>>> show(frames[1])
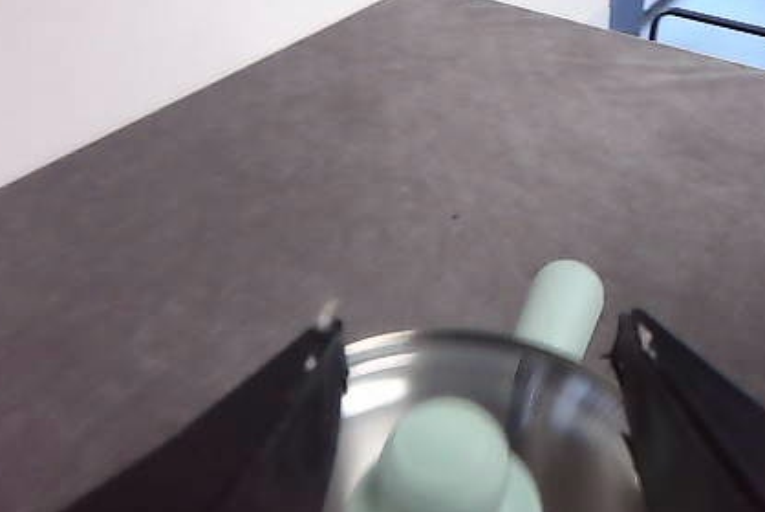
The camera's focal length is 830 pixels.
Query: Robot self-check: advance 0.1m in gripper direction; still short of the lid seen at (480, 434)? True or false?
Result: false
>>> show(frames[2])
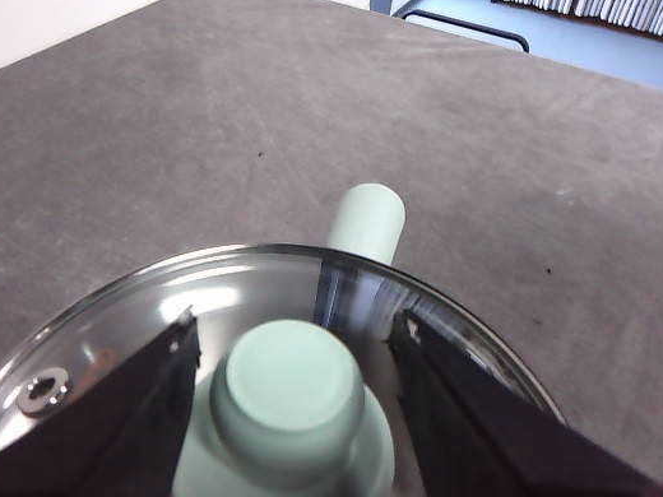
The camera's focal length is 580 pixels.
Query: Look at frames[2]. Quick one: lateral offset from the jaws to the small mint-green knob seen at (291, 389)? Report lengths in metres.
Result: left 0.002m
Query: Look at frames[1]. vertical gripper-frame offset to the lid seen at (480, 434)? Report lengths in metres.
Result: down 0.067m
